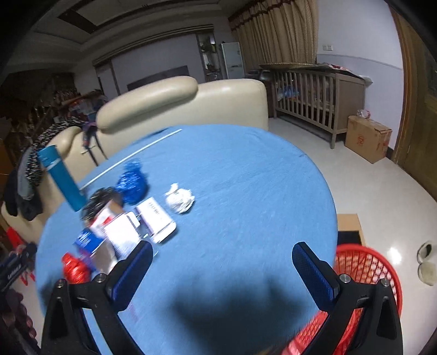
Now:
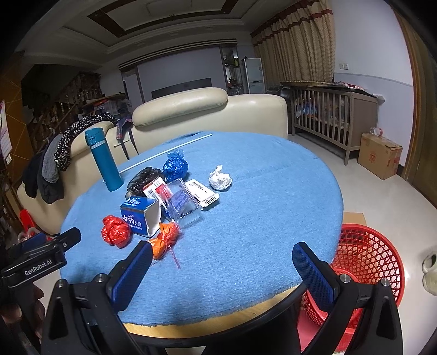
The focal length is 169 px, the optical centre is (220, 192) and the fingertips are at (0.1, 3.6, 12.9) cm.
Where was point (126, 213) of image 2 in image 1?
[79, 252]
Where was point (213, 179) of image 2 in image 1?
[170, 201]
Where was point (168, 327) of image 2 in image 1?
out of view
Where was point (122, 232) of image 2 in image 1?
[79, 274]
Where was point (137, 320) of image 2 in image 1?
out of view
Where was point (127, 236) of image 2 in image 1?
[85, 277]
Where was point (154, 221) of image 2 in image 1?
[107, 263]
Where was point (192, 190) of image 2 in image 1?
[146, 216]
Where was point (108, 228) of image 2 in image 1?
[67, 270]
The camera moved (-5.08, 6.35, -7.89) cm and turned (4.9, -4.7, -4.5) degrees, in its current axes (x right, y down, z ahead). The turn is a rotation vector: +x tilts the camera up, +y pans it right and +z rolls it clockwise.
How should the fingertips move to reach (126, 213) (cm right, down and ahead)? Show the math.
Match in image 1: (79, 252)
Lens distortion: too large to triangulate
Depth by eye ≈ 29.7 cm
Right of the camera ≈ -19.0 cm
Down from the camera ≈ 4.2 cm
From the fingertips = (right, down, depth) − fingertips = (-19.0, 4.2, 29.7) − (0.1, 3.6, 12.9) = (-19.1, 0.6, 16.8) cm
Between the fingers? no
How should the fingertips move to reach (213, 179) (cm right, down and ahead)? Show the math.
Match in image 1: (170, 201)
Lens distortion: small
With the camera's turn undone = (170, 201) rotated by (-4.9, 4.7, 4.5) degrees = (183, 212)
Disparity in y = 212 − 179 = 33 px
Pixels from centre = 212 − 192 = 20 px
Depth = (focal length × move down − pixels from centre × move ahead) / disparity = (169 × 6.35 − 20 × (-7.89)) / 33 = (1073.15 − (-157.8)) / 33 = 1230.95 / 33 = 37.3 cm
Right of the camera = (x − centre x) × depth / focal length = (213 − 220) × 37.3 / 169 = -1.5 cm
Down from the camera = (y − centre y) × depth / focal length = (179 − 192) × 37.3 / 169 = -2.9 cm
From the fingertips = (right, down, depth) − fingertips = (-1.5, -2.9, 37.3) − (0.1, 3.6, 12.9) = (-1.6, -6.5, 24.4) cm
Between the fingers? no
